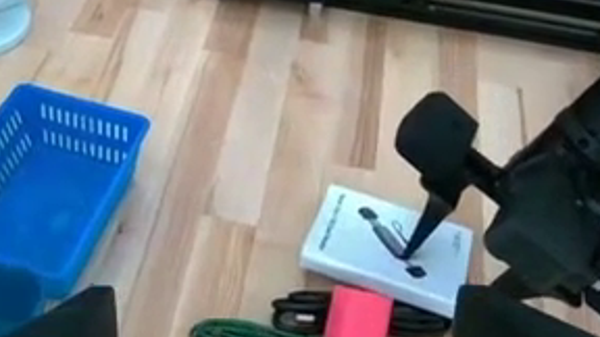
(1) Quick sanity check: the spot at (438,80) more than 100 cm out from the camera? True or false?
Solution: False.
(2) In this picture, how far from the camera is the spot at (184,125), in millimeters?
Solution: 587 mm.
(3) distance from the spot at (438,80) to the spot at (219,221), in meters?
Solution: 0.275 m.
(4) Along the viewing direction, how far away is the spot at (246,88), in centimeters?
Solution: 62.9 cm.
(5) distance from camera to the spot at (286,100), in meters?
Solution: 0.624 m.
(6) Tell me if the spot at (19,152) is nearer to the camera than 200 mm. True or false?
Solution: False.
